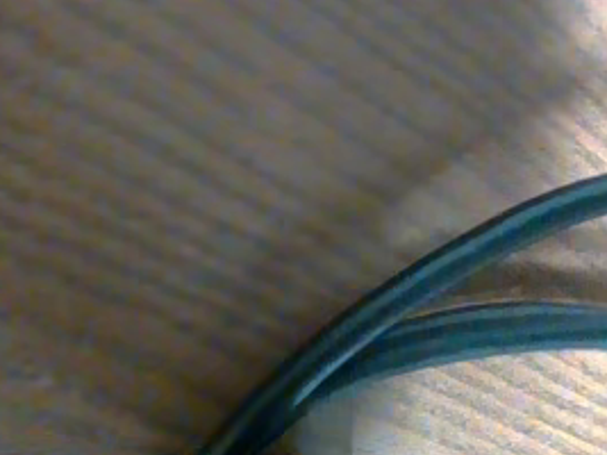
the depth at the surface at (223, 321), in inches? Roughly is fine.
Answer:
3in.
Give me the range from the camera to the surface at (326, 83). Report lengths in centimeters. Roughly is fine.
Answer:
8cm.
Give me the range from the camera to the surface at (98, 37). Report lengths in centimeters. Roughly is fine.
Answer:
7cm.
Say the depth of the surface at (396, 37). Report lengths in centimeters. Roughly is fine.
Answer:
9cm.
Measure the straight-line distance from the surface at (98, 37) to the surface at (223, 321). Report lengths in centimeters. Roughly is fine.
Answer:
3cm.
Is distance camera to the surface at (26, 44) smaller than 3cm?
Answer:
Nope.
